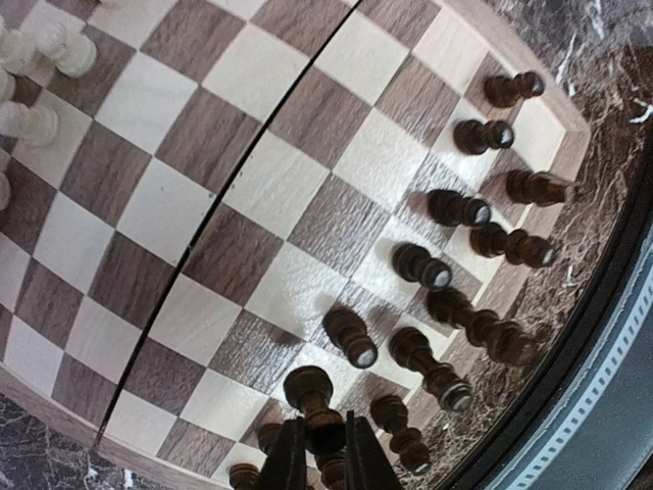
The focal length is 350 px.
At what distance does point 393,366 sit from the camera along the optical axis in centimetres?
15.0

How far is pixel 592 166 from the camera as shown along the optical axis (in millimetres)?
186

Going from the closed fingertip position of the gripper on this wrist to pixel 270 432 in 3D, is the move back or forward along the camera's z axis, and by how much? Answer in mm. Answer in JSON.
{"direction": "forward", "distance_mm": 46}

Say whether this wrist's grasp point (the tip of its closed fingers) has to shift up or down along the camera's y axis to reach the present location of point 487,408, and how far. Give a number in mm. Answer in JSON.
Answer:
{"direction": "down", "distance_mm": 57}

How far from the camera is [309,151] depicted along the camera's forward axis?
125 millimetres

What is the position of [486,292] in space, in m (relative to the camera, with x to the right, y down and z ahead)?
(0.080, 0.022, 0.153)

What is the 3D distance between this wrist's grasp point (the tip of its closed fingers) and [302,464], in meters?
0.027

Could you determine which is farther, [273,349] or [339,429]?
[273,349]

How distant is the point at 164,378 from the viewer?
0.129 metres

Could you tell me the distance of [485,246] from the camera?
13.8 cm

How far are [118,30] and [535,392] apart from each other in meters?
0.325

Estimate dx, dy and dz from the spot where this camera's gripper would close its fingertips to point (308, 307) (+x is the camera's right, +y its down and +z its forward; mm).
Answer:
(-6, -30, 43)

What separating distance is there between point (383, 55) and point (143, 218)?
0.111 meters

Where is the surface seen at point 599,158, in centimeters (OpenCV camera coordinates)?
(19.8, -6.1, 18.6)

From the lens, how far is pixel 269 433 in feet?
0.453

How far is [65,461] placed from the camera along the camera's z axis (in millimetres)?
153

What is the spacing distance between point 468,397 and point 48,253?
0.166 m

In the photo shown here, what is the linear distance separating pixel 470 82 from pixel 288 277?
114 millimetres

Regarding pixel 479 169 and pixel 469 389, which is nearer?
pixel 469 389

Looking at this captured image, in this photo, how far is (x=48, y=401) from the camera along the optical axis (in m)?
0.120

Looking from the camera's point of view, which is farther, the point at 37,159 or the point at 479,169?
the point at 479,169

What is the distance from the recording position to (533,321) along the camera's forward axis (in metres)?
0.195

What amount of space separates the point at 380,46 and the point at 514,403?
24.1 cm

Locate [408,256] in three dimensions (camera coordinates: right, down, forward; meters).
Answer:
(0.035, 0.004, 0.132)

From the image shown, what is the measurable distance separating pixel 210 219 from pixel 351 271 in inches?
2.24
